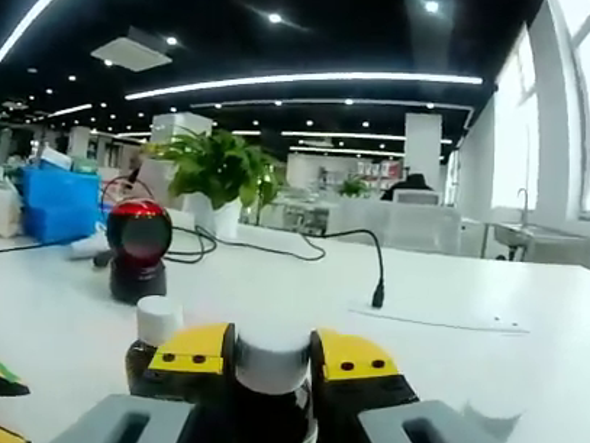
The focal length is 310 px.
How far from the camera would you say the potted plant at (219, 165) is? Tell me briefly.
The camera is 0.78 metres from the potted plant at (219, 165).
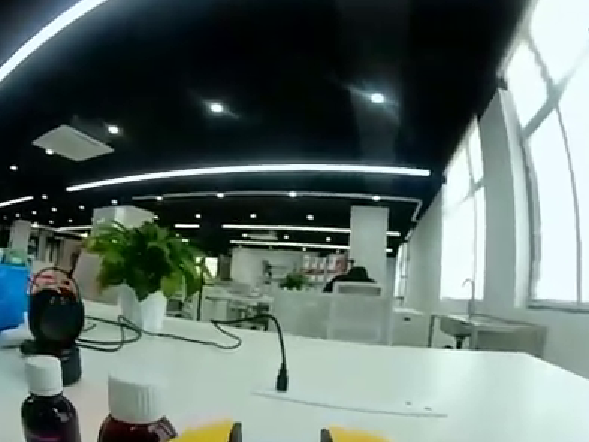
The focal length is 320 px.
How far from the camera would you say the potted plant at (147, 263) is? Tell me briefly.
The camera is 0.77 metres from the potted plant at (147, 263).
